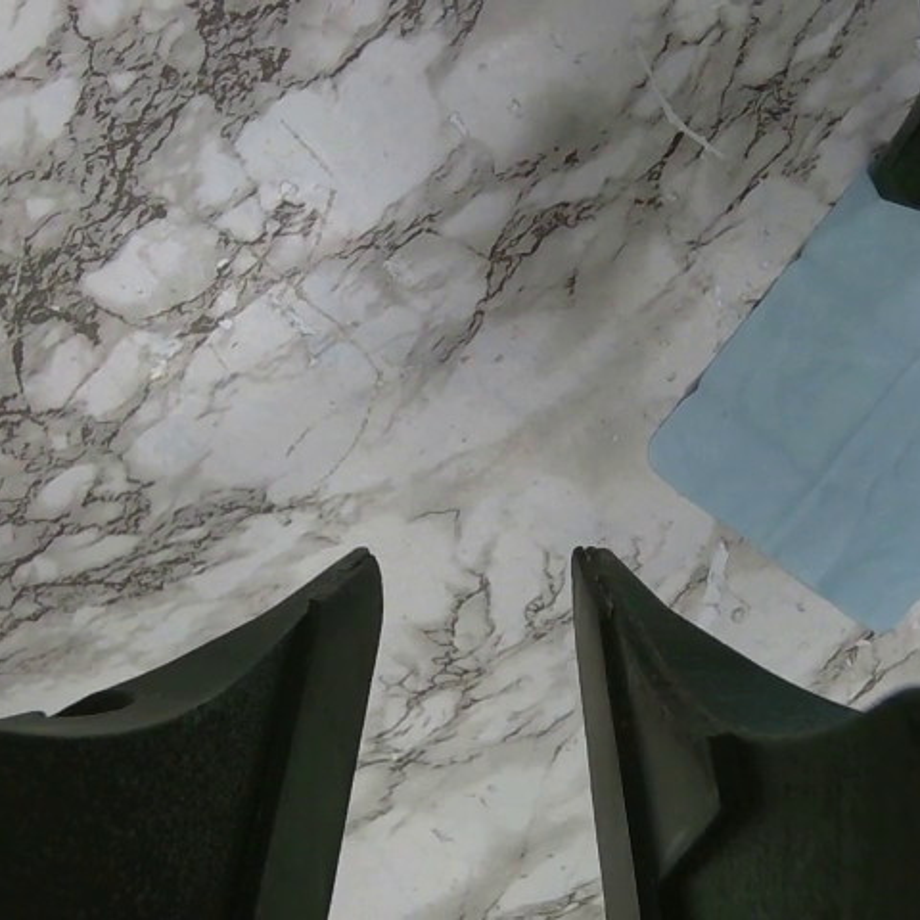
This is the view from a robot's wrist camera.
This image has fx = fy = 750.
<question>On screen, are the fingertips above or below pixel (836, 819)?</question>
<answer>above</answer>
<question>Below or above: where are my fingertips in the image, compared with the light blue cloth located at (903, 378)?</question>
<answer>below</answer>
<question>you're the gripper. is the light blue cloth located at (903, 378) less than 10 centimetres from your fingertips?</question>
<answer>nope</answer>
